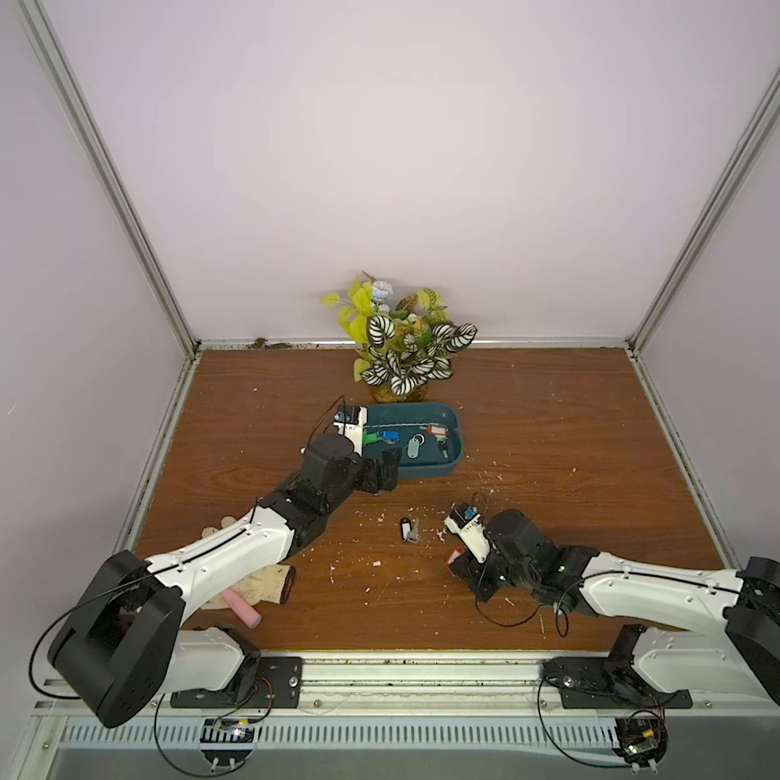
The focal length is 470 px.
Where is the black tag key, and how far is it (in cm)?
(409, 530), 91.3 cm
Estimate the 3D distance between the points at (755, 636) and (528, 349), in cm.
89.3
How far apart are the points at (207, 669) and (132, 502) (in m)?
0.55
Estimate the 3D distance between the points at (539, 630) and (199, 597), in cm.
59.0
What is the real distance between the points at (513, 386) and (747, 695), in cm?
74.4
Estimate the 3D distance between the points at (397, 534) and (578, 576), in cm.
38.0
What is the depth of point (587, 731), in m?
0.71
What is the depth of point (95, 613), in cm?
43.7
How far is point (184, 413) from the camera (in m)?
1.11
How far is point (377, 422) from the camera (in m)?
1.06
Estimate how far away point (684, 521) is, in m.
0.94
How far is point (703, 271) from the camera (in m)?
1.02
